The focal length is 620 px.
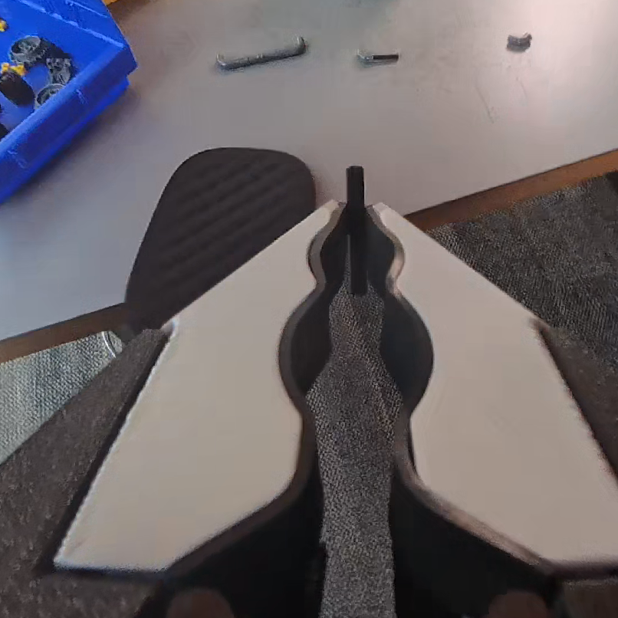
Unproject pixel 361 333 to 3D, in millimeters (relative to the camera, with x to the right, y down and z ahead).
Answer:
(111, 43, 1198)

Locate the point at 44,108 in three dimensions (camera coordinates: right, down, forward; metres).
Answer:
(-0.218, -0.171, 0.533)

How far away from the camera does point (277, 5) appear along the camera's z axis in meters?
0.627

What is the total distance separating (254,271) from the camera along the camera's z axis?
11.0 cm

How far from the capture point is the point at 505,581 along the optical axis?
66 mm

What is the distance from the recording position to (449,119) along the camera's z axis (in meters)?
0.519

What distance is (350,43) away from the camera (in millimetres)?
584

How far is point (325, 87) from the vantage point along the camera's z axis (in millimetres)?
562

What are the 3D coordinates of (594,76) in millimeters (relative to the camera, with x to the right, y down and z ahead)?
(255, -206, 511)

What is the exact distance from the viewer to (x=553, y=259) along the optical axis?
3.901 feet

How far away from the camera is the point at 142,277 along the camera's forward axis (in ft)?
1.577

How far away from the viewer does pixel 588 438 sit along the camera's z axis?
7.5cm
